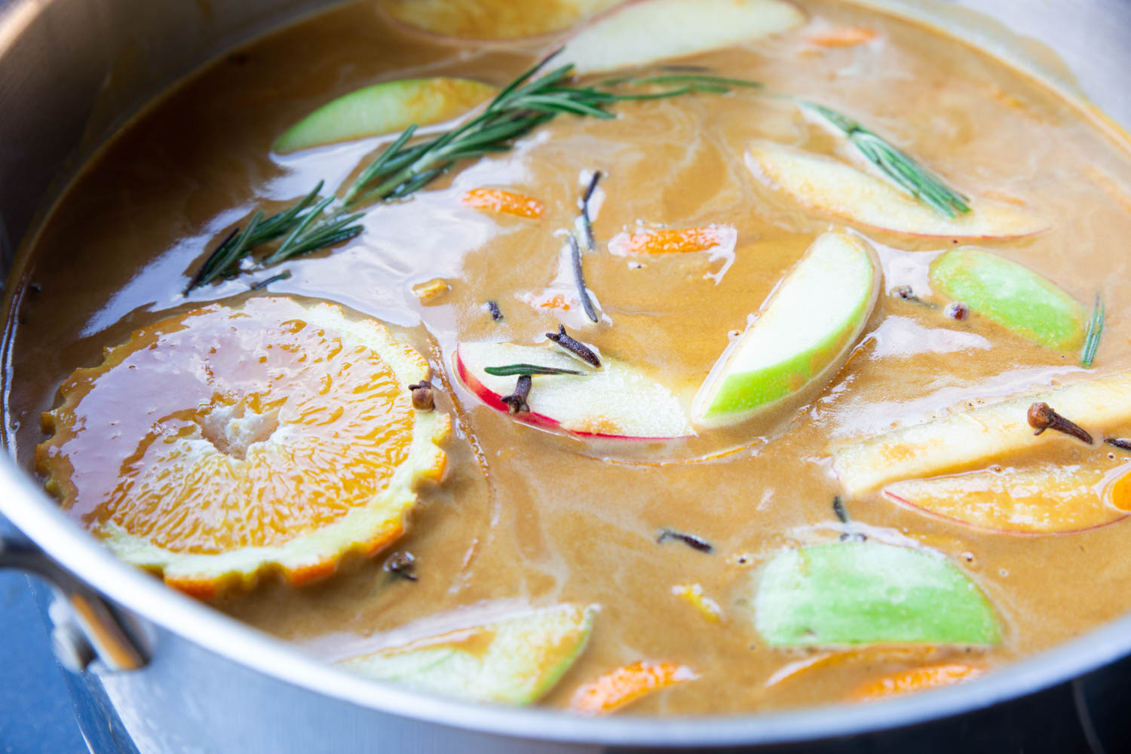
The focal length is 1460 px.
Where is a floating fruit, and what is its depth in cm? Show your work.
Position in the image: (243, 443)
Edges: (36, 464), (447, 423)
Apparent span = sqrt((447 - 36)^2 + (464 - 423)^2) = 413 px
Physical span ≈ 7.4 cm
Distance from the camera = focal length * physical span / apparent span = 1460 * 7.4 / 413 = 26.2 cm
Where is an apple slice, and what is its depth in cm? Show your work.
Position in the image: (878, 197)
Edges: (746, 163), (1047, 228)
Apparent span = sqrt((1047 - 746)^2 + (228 - 163)^2) = 308 px
Physical span ≈ 6.9 cm
Distance from the camera = focal length * physical span / apparent span = 1460 * 6.9 / 308 = 32.7 cm
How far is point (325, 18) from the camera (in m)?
0.401
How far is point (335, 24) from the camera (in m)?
0.398
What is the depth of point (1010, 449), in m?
0.274
